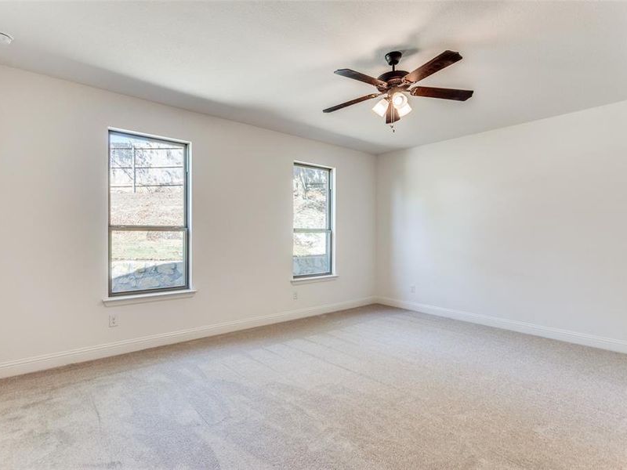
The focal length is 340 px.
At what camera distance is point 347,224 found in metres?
5.74

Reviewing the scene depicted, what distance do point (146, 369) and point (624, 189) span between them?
513 centimetres

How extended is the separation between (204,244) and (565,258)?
168 inches

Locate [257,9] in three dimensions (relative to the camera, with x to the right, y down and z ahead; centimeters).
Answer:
(-36, -143, 215)

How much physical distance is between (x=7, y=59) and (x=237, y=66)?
1.87m

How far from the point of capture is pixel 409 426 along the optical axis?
2.22 m

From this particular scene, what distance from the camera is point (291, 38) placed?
248cm

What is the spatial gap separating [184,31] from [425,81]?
213 centimetres

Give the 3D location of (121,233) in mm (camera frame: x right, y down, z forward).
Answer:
(-2010, -12, 3473)

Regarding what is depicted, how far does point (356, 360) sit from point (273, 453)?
158 cm

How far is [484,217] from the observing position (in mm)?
4842

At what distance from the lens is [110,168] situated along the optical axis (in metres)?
3.42

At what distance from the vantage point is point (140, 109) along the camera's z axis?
11.6 feet

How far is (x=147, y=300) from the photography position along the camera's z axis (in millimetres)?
3550

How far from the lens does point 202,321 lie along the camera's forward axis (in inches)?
157

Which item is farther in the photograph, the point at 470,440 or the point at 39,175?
the point at 39,175

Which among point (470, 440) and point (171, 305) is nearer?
point (470, 440)

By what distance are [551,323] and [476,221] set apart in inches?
60.6

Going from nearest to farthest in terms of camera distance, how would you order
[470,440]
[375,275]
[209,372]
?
[470,440], [209,372], [375,275]

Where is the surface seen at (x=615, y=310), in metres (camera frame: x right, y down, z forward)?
(3.24, 0.81, 3.83)

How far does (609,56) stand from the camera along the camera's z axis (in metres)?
2.80

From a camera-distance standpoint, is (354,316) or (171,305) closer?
(171,305)

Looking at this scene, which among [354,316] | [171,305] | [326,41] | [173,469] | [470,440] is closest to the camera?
[173,469]
